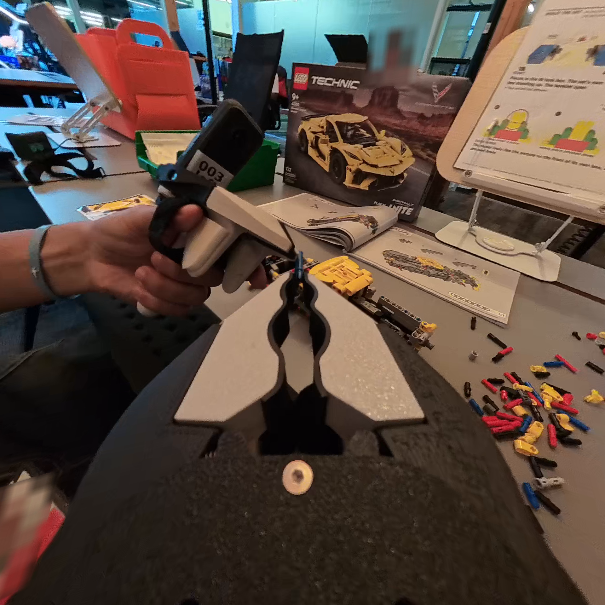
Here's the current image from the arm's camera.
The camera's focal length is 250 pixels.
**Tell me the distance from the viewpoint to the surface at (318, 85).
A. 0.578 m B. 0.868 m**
A

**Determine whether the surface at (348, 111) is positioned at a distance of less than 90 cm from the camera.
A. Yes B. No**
A

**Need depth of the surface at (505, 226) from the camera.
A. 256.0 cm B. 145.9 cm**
A

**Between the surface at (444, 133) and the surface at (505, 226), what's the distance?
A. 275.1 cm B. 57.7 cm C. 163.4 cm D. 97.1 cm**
A

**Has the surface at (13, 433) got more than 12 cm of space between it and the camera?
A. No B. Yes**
B

